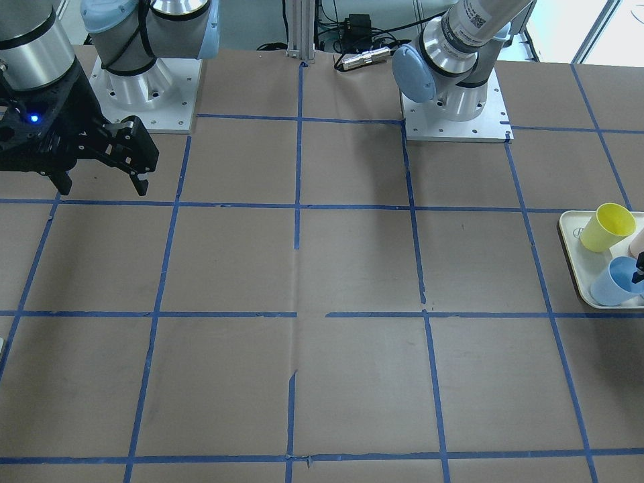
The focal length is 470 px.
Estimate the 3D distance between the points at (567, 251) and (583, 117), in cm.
40.8
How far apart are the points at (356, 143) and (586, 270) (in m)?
0.546
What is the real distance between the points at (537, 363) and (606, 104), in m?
0.722
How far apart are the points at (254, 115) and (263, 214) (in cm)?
27.8
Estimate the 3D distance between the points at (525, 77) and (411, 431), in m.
0.937
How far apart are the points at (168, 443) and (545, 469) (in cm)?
59.8
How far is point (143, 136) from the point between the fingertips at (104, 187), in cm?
10.7
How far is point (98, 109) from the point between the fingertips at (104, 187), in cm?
12.2
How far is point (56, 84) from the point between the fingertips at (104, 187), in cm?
17.0
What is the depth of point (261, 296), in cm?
87.0
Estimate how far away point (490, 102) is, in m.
1.129
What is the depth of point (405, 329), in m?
0.848
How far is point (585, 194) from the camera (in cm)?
102.3
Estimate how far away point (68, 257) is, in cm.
89.2
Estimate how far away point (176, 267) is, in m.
0.891
